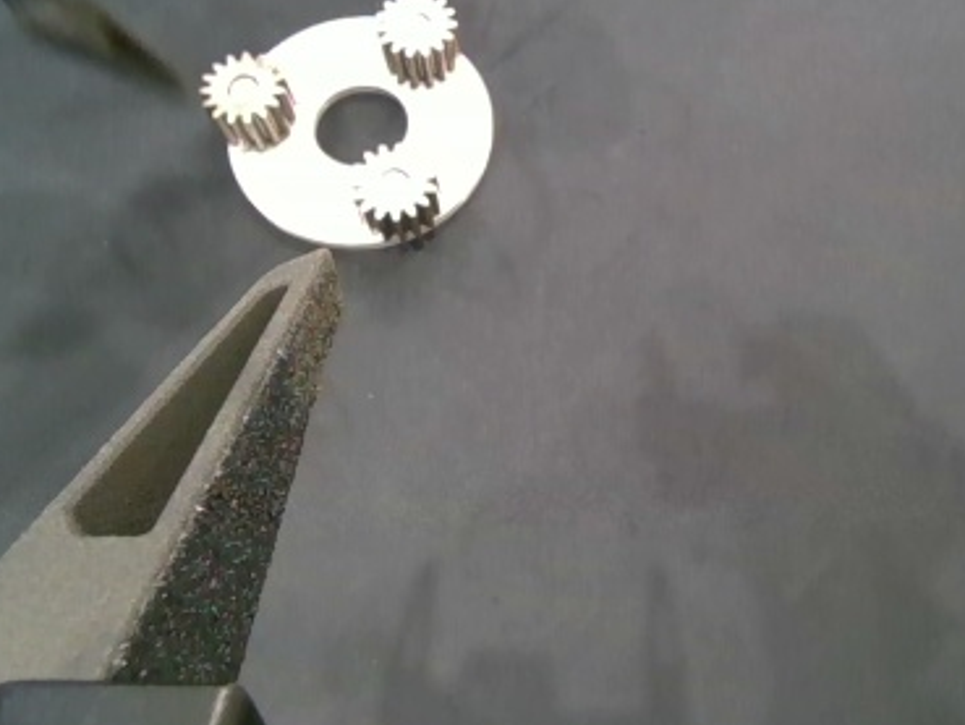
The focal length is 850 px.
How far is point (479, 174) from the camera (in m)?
0.445
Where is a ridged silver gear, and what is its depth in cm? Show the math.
Location: (396, 194)
Endpoints: (363, 176), (432, 224)
Apparent size = √((432 − 363)² + (224 − 176)²) = 84 px
Actual size ≈ 4.0 cm
Distance = focal length × actual size / apparent size = 850 × 4.0 / 84 = 40.5 cm
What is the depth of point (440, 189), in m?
0.439
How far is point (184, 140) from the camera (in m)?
0.448
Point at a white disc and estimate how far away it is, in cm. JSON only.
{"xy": [296, 181], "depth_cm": 43.9}
